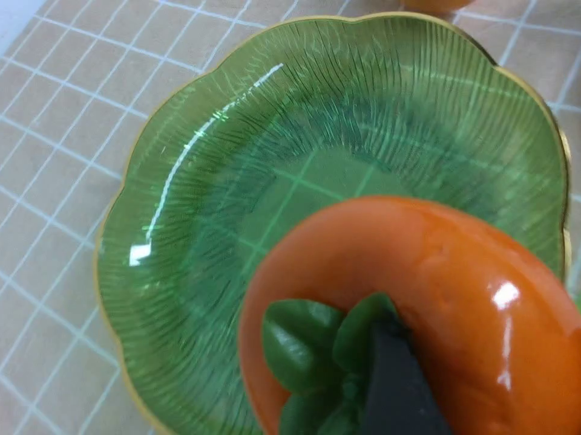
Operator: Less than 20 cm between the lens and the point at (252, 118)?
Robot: no
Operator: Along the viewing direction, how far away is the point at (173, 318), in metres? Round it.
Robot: I'd say 0.32 m.
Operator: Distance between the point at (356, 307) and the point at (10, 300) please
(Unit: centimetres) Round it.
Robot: Estimated: 35 cm.
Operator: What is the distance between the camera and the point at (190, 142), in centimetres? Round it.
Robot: Depth: 35 cm.
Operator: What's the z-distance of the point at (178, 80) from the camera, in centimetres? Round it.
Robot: It's 44 cm away.
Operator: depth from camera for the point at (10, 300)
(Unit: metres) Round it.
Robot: The depth is 0.38 m.
